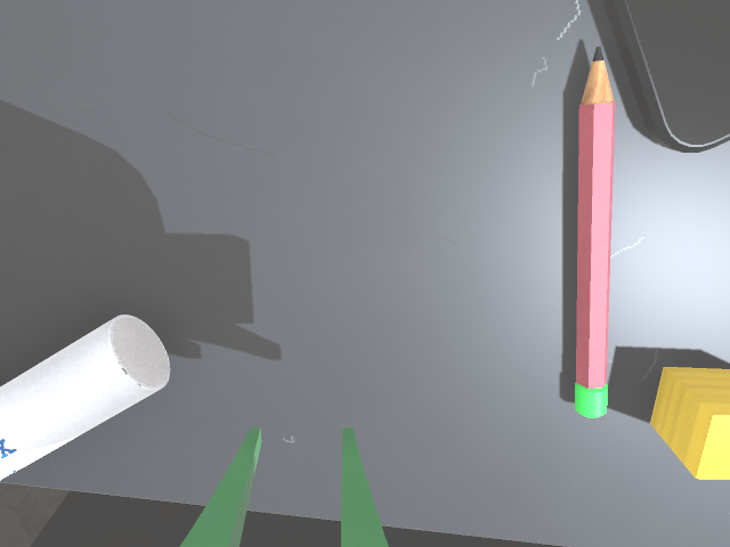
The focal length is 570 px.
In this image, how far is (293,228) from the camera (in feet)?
0.47

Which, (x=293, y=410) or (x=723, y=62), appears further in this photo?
(x=293, y=410)

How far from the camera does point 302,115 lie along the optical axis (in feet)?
0.44

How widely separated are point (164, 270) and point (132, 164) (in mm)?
27

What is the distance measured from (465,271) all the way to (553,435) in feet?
0.18

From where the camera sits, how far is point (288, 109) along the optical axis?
0.13 meters

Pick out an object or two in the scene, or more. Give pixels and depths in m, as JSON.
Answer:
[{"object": "pencil", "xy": [594, 239], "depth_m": 0.136}, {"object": "block", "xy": [696, 418], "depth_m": 0.139}, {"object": "battery", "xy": [79, 390], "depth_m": 0.134}]

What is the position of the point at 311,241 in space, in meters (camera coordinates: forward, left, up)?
(0.144, 0.013, 0.008)

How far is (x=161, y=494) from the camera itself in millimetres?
169

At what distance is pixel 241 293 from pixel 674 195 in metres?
0.11

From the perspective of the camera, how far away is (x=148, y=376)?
0.14m

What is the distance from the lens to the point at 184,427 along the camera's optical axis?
161 millimetres

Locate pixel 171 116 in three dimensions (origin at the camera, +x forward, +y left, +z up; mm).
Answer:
(134, 45, 37)

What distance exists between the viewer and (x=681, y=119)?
0.414 ft

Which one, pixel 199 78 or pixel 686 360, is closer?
pixel 199 78

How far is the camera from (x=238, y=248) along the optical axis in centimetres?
14.5

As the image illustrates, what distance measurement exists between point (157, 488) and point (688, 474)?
0.507 ft
